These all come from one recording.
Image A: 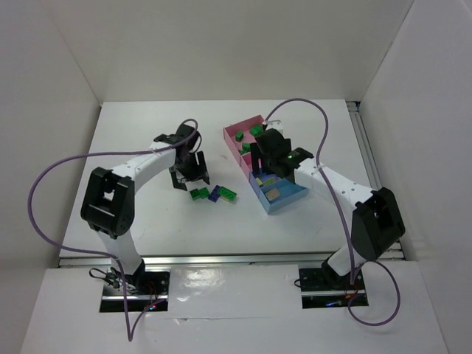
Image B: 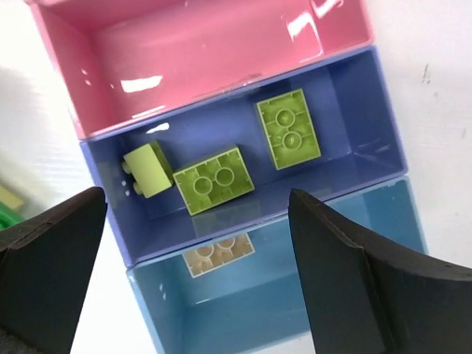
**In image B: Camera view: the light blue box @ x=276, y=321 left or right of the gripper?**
right

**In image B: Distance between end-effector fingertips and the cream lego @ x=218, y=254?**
11.8 cm

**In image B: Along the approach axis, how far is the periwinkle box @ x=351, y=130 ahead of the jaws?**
9.6 cm

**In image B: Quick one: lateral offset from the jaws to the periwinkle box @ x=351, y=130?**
right 10.5 cm

